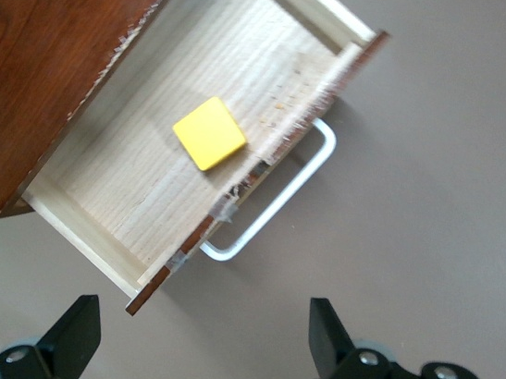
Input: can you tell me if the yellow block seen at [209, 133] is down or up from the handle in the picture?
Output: Up.
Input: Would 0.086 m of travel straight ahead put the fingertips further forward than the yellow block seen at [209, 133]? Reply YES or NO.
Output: NO.
